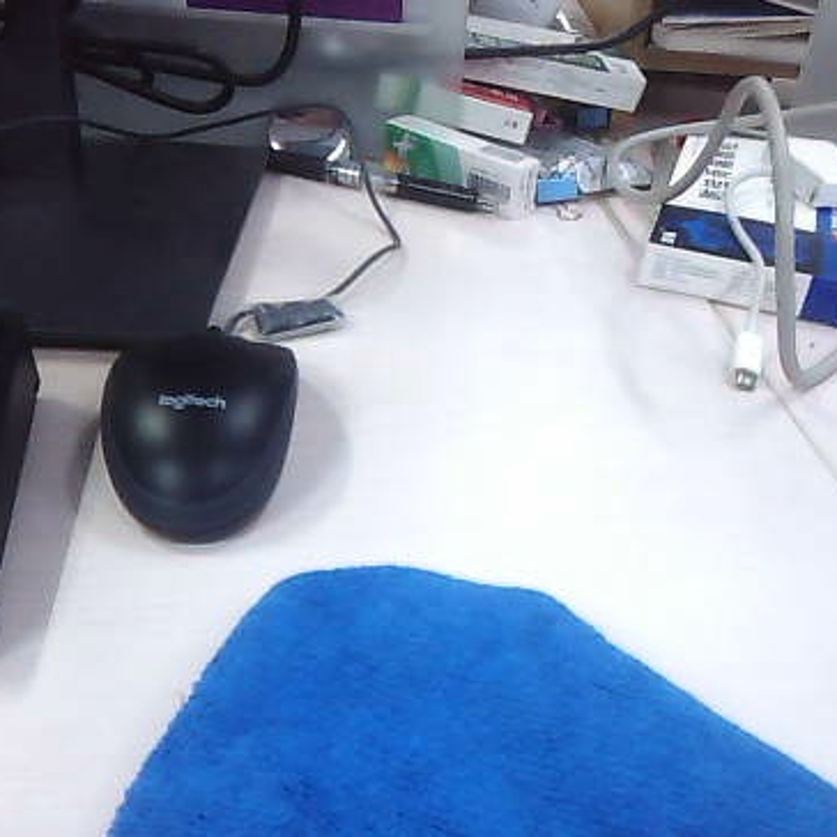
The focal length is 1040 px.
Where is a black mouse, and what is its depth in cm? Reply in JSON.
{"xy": [194, 405], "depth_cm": 32.4}
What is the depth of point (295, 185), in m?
0.568
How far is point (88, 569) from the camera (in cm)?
31.1
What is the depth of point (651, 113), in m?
0.683
